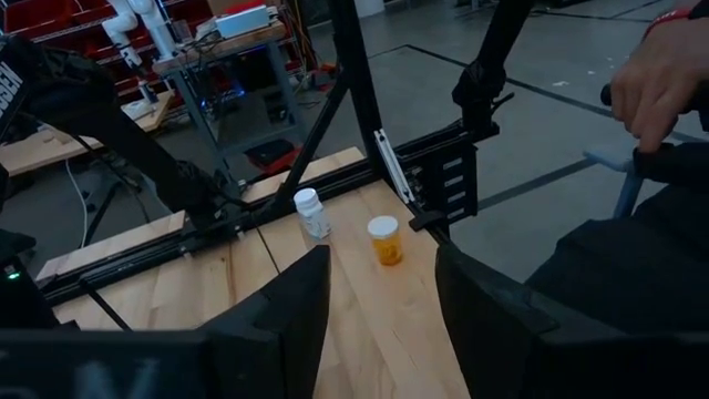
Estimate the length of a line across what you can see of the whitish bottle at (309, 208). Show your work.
True size ~ 9.4 cm
Edges: (300, 190), (324, 237)
Apparent size = sqrt((324 - 300)**2 + (237 - 190)**2) = 53 px
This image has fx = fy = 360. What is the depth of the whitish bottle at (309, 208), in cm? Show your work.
Distance = focal length * true size / apparent size = 360 * 9.4 / 53 = 63.8 cm
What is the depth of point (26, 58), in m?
0.316
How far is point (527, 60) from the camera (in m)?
3.449
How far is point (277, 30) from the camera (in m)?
2.064
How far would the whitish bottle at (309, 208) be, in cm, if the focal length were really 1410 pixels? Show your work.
Distance = focal length * true size / apparent size = 1410 * 9.4 / 53 = 250.1 cm
